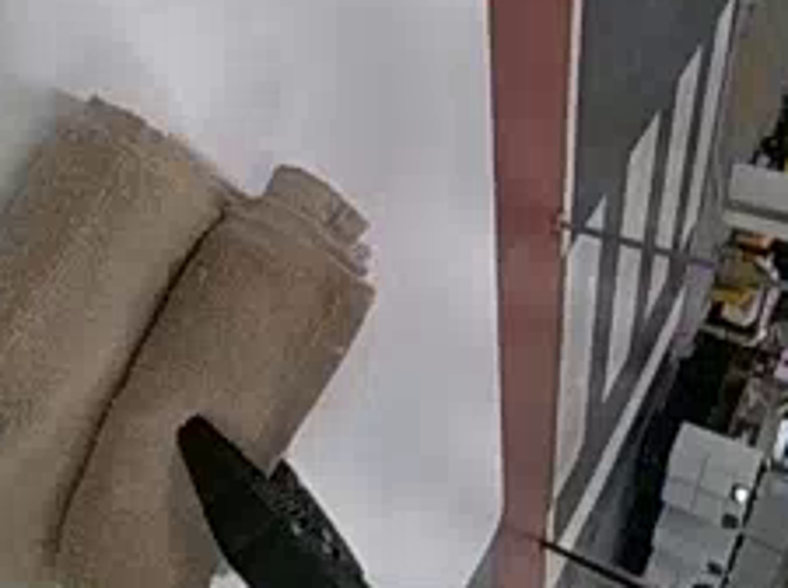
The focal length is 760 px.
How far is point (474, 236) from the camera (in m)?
0.607
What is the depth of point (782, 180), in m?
6.680
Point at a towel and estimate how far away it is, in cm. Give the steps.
Pixel: (253, 330)
Edge pixels: (133, 364), (282, 450)
Size in the image = √((282 - 133)² + (450 - 364)²) = 172 px
Actual size ≈ 7.0 cm
Depth = focal length × actual size / size in the image = 760 × 7.0 / 172 = 30.9 cm
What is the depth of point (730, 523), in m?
7.563
